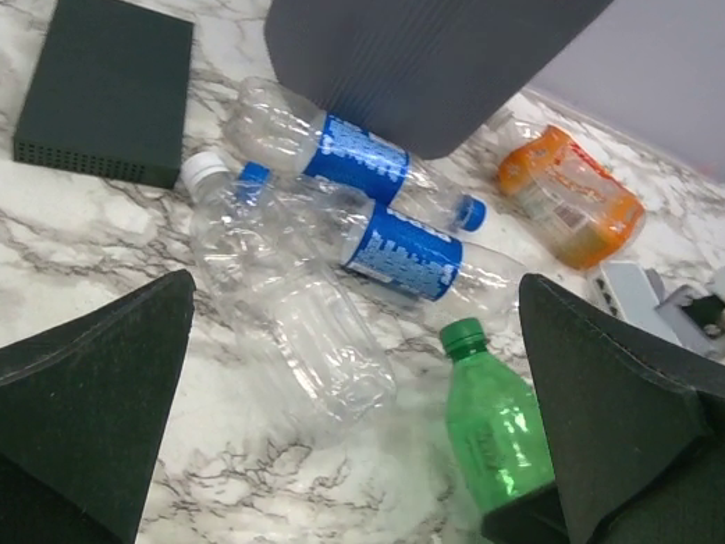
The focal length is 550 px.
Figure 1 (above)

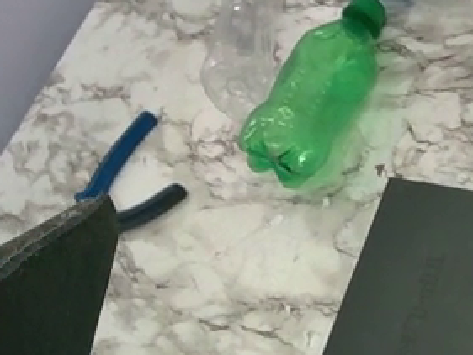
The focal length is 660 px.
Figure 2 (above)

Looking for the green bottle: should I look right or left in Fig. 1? right
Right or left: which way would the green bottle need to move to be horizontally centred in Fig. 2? left
